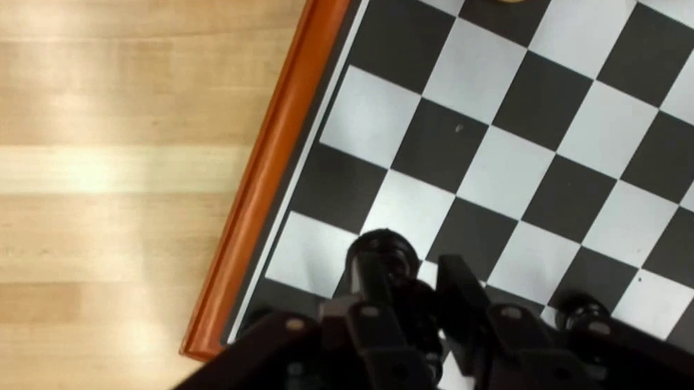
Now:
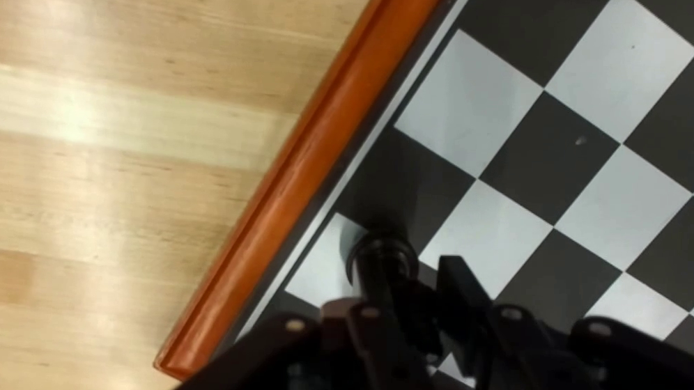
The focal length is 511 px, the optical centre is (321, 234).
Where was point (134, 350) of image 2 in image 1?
[164, 345]
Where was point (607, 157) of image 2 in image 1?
[482, 136]
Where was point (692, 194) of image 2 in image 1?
[555, 153]
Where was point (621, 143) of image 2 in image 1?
[489, 124]
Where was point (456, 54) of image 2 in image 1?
[352, 83]
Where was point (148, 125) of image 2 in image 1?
[146, 172]
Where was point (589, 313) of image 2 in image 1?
[501, 256]
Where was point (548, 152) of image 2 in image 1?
[436, 140]
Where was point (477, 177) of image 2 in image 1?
[389, 168]
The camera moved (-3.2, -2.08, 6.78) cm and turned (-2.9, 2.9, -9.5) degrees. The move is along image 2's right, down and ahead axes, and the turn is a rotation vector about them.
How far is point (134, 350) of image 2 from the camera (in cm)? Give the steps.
In image 1: (164, 345)
Lens distortion: small
Corrected for the turn = (164, 345) rotated by (2.9, -2.9, 9.5) degrees = (122, 290)
Parallax in y = 290 − 350 = -60 px
Pixels from centre = 290 − 234 = 56 px
Depth = (focal length × move down − pixels from centre × move ahead) ÷ parallax = (511 × (-2.08) − 56 × 6.78) ÷ (-60) = (-1062.88 − 379.68) ÷ (-60) = -1442.56 ÷ (-60) = 24.0 cm
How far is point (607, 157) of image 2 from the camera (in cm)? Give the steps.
In image 1: (482, 136)
Lens distortion: small
Corrected for the turn = (482, 136) rotated by (2.9, -2.9, 9.5) degrees = (471, 137)
Parallax in x = 471 − 607 = -136 px
Pixels from centre = 471 − 321 = 150 px
Depth = (focal length × move right − pixels from centre × move ahead) ÷ parallax = (511 × (-3.2) − 150 × 6.78) ÷ (-136) = (-1635.2 − 1017) ÷ (-136) = -2652.2 ÷ (-136) = 19.5 cm
